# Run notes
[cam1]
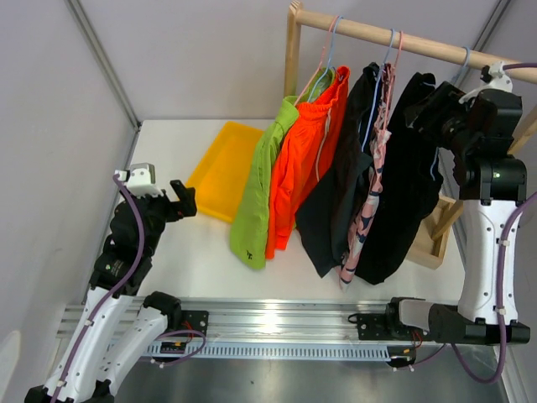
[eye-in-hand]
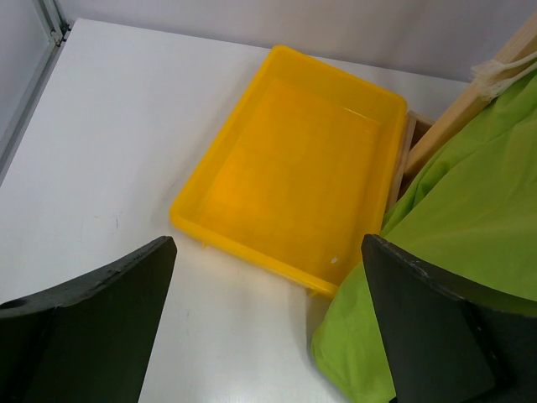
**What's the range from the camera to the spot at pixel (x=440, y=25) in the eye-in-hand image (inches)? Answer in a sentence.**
I'd say 23.5 inches.

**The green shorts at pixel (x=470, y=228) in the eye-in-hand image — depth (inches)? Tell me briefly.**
Approximately 10.3 inches.

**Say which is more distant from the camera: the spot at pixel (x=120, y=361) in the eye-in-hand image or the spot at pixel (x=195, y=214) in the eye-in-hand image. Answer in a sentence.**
My answer is the spot at pixel (x=195, y=214) in the eye-in-hand image.

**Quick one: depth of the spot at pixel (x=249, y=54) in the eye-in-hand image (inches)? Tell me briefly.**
Somewhere near 24.3 inches.

